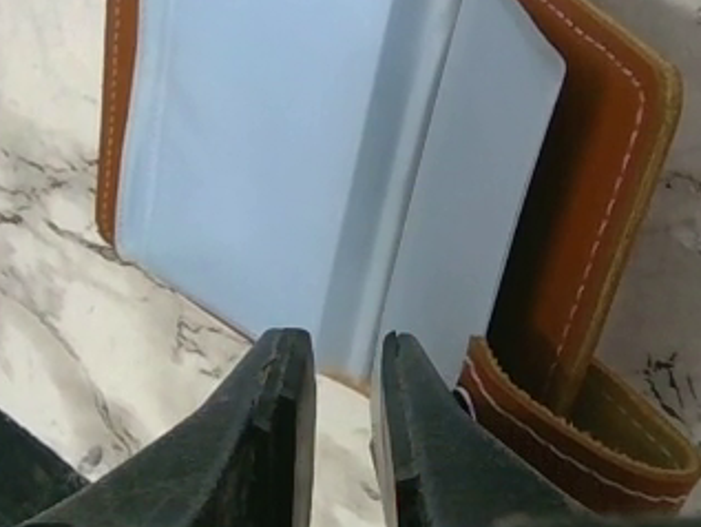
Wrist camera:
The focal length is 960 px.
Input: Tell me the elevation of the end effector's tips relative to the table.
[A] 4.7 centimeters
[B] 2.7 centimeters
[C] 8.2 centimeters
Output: A
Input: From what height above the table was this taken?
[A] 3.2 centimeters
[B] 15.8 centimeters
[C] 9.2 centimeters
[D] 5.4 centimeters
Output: B
